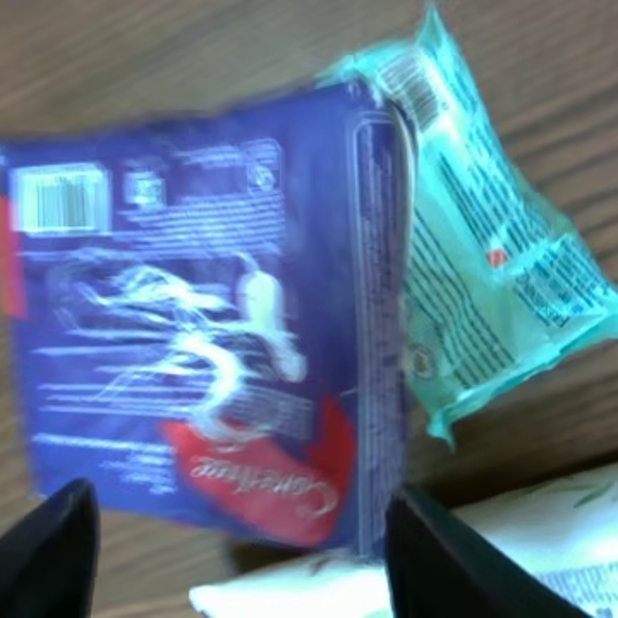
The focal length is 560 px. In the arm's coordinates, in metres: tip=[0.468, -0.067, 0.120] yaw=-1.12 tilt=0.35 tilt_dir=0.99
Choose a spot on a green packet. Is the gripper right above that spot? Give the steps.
Green packet: at (512, 301)
Going straight down, the gripper lands at: (276, 413)
Gap right in the picture: about 0.068 m
Gap up in the picture: about 0.026 m
Picture right, in the arm's axes = (cos(yaw), sin(yaw)) = (cos(-1.12), sin(-1.12)) = (0.436, -0.900)
Picture up, in the arm's axes = (-sin(yaw), cos(yaw)) = (0.900, 0.436)
Move = gap right * picture right + gap up * picture up = 0.068 * (0.436, -0.900) + 0.026 * (0.900, 0.436) = (0.053, -0.050) m
Target = tip + move = (0.468, -0.067) + (0.053, -0.050) = (0.521, -0.117) m
Distance to move = sqrt(0.053^2 + (-0.050)^2) = 0.073 m
Lined up (within 0.02 m)? 0.073 >= 0.02, so no
